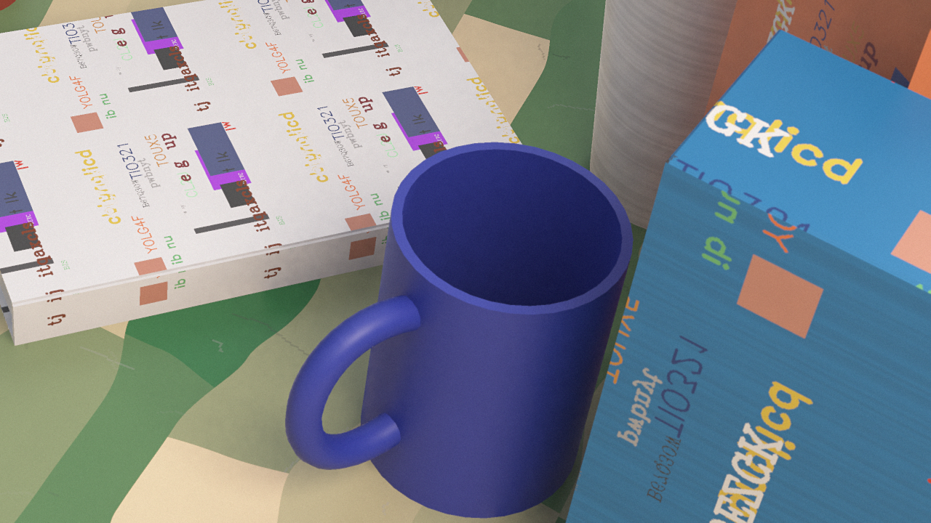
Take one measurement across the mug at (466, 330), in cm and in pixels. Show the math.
True size ≈ 10.7 cm
Opposite edges: (407, 496), (533, 147)
Size in pixels = √((533 − 407)² + (496 − 147)²) = 371 px
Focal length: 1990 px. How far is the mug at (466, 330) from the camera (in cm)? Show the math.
Distance from the camera = focal length × true size / size in pixels = 1990 × 10.7 / 371 = 57.4 cm
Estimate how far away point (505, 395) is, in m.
0.536
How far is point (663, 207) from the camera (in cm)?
44.8
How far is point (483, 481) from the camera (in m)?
0.562
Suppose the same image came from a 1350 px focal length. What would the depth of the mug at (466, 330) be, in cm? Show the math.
Distance from the camera = focal length × true size / size in pixels = 1350 × 10.7 / 371 = 38.9 cm
